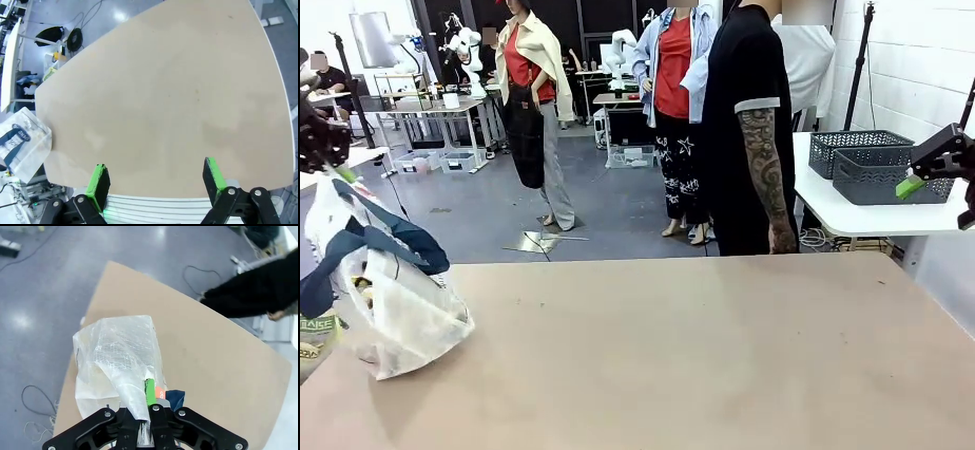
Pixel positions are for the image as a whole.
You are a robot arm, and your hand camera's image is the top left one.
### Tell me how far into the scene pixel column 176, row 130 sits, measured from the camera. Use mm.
Roughly 408 mm.

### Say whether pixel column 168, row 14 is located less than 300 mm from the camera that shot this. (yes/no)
No.

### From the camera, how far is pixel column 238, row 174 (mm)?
Roughly 317 mm.

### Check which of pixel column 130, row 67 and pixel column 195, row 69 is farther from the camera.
Pixel column 130, row 67.

